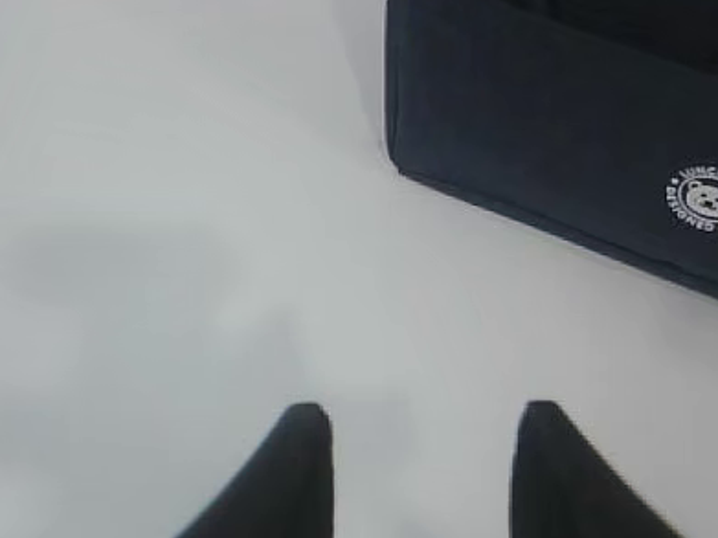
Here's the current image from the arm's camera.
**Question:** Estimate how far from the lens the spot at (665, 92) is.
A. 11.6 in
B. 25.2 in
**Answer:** A

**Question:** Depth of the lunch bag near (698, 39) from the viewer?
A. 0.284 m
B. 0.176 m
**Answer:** A

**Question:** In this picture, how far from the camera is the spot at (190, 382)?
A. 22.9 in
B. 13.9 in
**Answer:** B

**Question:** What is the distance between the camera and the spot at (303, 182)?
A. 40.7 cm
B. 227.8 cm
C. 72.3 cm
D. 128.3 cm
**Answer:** A

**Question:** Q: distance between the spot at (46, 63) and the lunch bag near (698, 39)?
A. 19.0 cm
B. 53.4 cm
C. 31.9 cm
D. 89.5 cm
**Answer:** C

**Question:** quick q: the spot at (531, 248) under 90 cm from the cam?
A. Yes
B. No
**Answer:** A

